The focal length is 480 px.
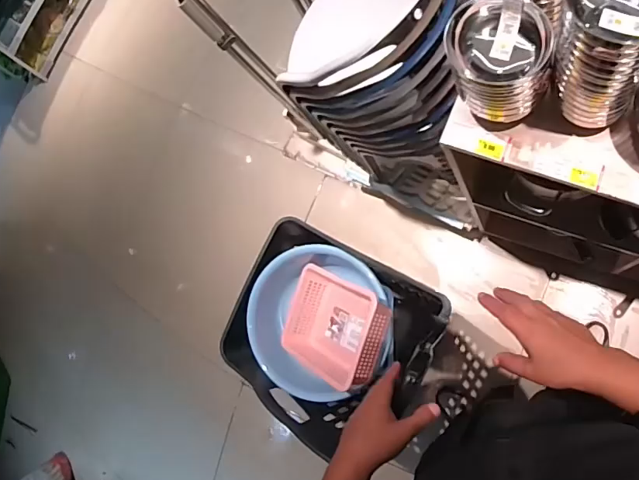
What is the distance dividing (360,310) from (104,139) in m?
1.983

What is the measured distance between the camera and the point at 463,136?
0.626m

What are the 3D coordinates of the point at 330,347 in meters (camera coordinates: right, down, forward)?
(0.016, 0.230, 1.019)

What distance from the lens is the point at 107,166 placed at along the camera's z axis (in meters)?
2.560

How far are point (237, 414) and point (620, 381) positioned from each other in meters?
1.329

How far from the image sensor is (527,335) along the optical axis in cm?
45.4

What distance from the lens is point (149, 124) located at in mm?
2465

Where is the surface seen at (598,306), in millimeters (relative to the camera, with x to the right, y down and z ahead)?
(762, 209, 1162)

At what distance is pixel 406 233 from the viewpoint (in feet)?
4.648

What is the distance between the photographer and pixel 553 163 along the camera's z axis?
0.572 meters

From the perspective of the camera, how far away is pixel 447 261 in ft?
4.487

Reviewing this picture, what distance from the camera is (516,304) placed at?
0.497m

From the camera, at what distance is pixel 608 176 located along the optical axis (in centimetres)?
54.0

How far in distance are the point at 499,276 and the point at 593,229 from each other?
41.0 cm

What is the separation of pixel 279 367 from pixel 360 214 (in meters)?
0.647

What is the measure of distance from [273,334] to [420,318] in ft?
1.557

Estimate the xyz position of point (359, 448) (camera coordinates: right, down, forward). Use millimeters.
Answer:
(27, 222, 478)
